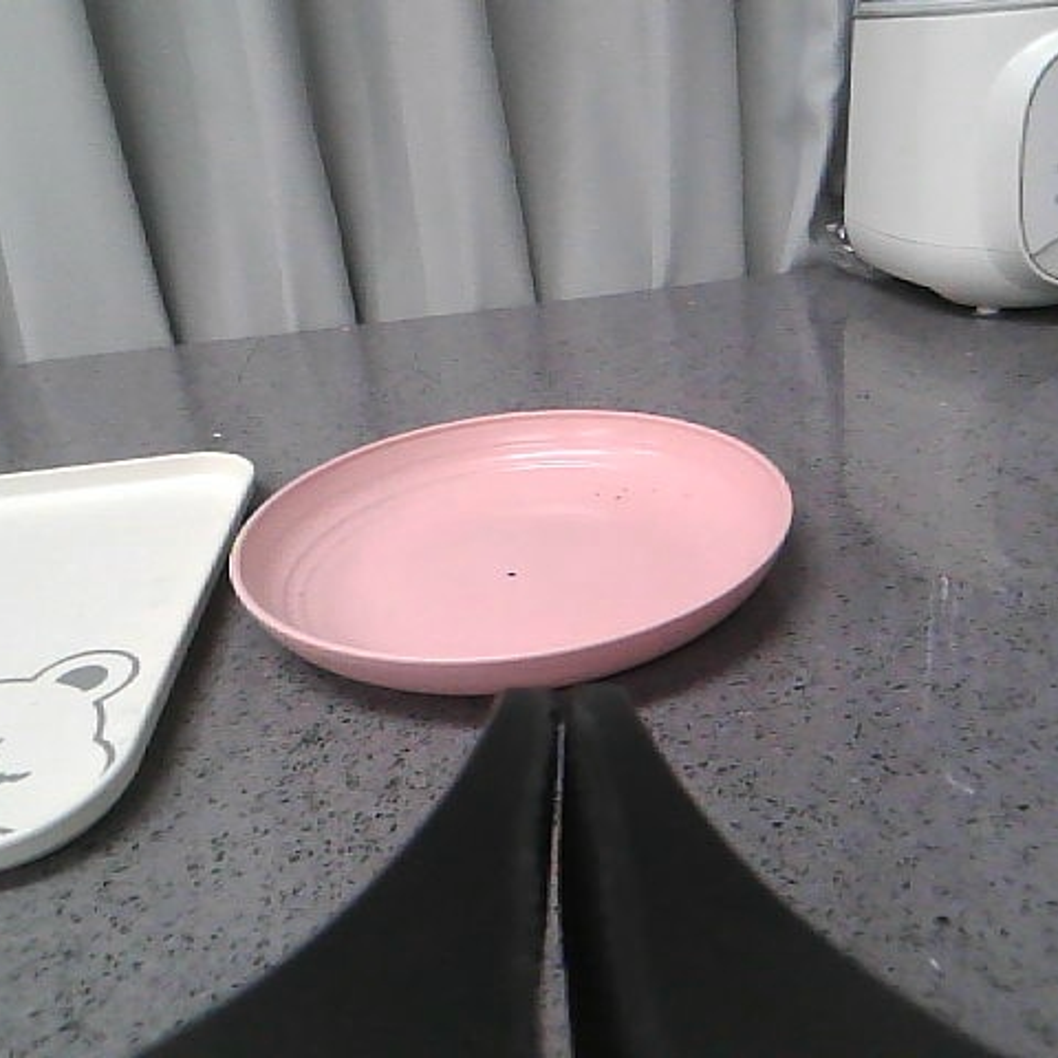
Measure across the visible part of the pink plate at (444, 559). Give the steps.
True span ~ 18.7 cm
Edges: (234, 582), (787, 522)
Apparent span = sqrt((787 - 234)**2 + (582 - 522)**2) = 556 px
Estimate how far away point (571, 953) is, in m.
0.102
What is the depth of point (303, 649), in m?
0.331
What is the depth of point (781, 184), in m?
0.785
